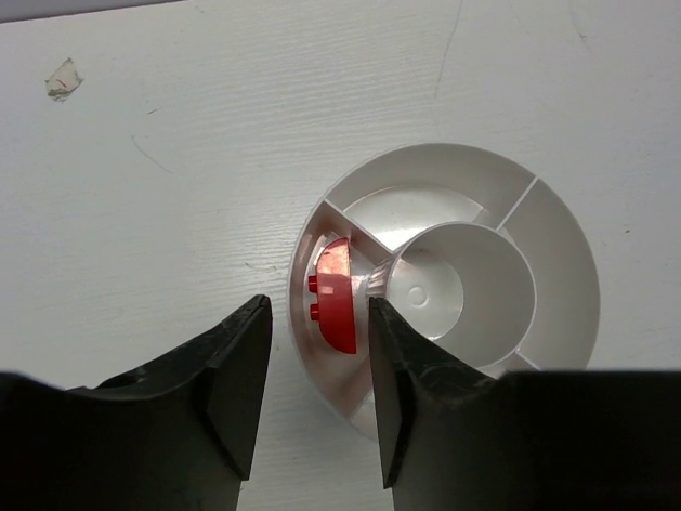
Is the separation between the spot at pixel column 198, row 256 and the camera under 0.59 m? Yep.
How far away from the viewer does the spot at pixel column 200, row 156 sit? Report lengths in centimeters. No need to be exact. Looks like 30 cm.
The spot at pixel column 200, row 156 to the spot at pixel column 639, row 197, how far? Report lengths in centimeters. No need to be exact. ~31 cm
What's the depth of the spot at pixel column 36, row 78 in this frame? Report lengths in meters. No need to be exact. I'd estimate 0.30 m.
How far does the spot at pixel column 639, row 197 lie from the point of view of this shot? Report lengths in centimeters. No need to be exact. It's about 30 cm away.
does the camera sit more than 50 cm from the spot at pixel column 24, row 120 Nope.
